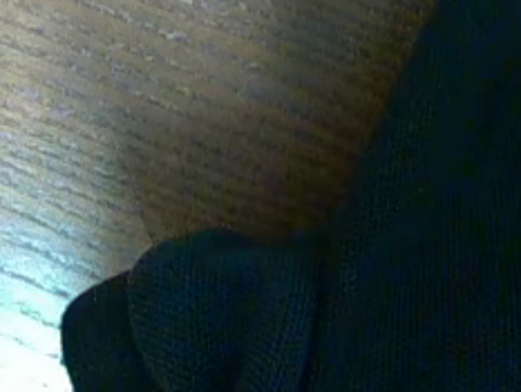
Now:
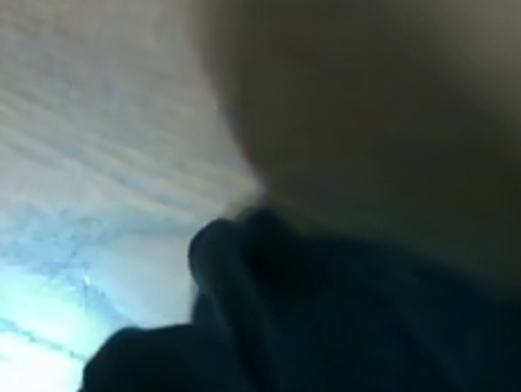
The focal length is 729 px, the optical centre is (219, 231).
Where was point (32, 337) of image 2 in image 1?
out of view
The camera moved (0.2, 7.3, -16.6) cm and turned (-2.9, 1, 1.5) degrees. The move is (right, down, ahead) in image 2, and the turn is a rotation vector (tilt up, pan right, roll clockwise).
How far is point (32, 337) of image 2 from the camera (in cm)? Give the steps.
In image 1: out of view, so can't triangulate
Estimated depth: about 32.8 cm
